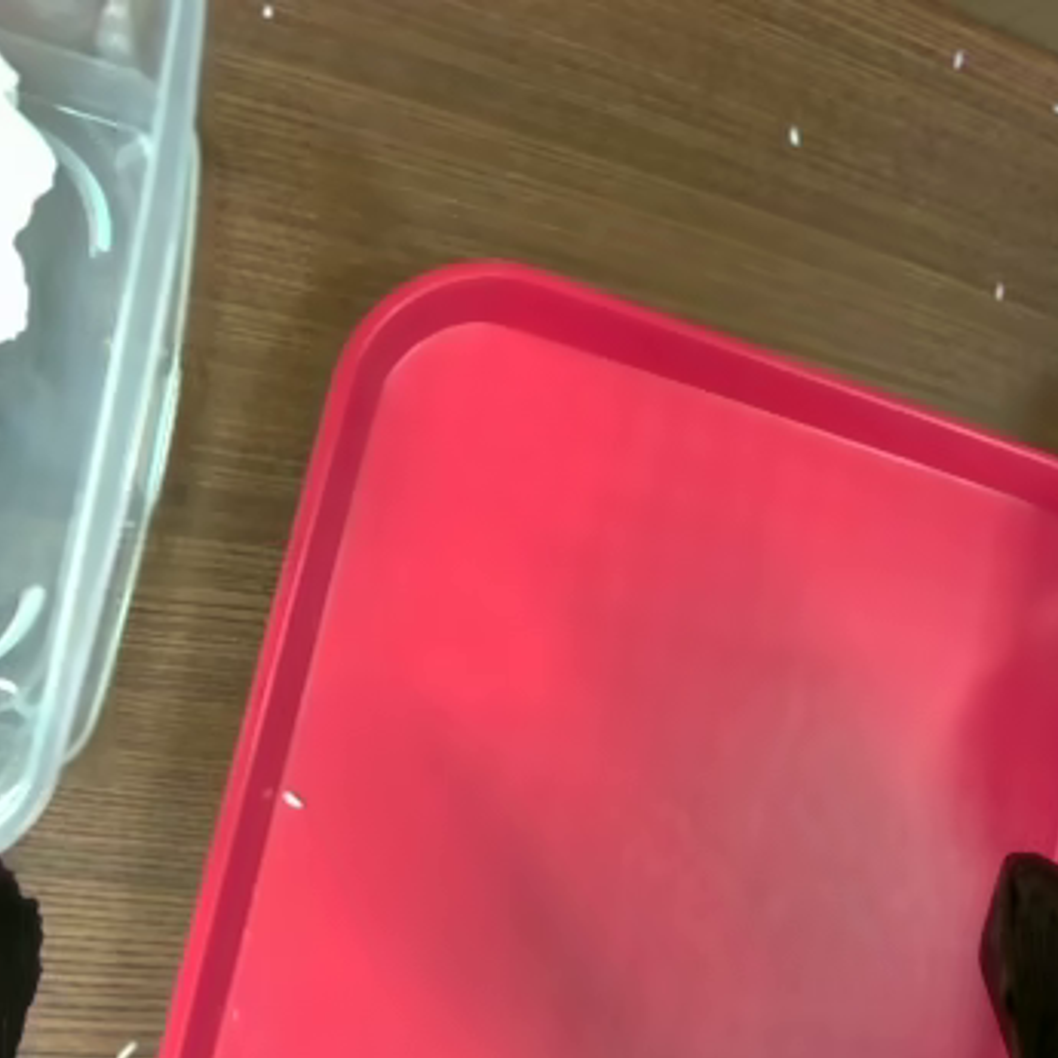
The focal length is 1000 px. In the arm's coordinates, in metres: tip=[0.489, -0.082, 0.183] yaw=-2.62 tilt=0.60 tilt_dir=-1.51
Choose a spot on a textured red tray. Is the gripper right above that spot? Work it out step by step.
Textured red tray: at (703, 673)
Spot straight below the gripper: (307, 722)
Gap right in the picture ≈ 0.122 m
Gap up in the picture ≈ 0.013 m
Picture right, in the arm's axes = (cos(yaw), sin(yaw)) = (cos(-2.62), sin(-2.62)) = (-0.867, -0.498)
Picture up, in the arm's axes = (-sin(yaw), cos(yaw)) = (0.498, -0.867)
Move = gap right × picture right + gap up × picture up = 0.122 × (-0.867, -0.498) + 0.013 × (0.498, -0.867) = (-0.099, -0.072) m
New position = tip + move = (0.489, -0.082) + (-0.099, -0.072) = (0.390, -0.154) m
Distance to move = √((-0.099)² + (-0.072)²) = 0.122 m
Lined up (within 0.02 m)? 0.122 ≥ 0.02, so no
